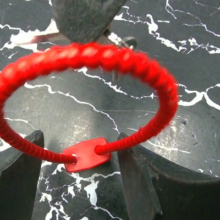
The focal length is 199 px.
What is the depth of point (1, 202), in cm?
7.3
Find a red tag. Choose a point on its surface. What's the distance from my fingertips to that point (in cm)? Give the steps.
Where the fingertips would meet: at (80, 135), depth ≈ 14.9 cm
Red tag: at (85, 154), depth ≈ 13.7 cm
Ahead = object depth − fingertip depth = 13.7 − 14.9 = -1.2 cm
Right of the fingertips ≈ 0.4 cm
Down from the fingertips ≈ 1.2 cm
Straight-line distance = √(ahead² + right² + down²) = √((-1.2)² + 0.4² + 1.2²) = 1.7 cm
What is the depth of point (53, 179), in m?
0.17
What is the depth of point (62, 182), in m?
0.17
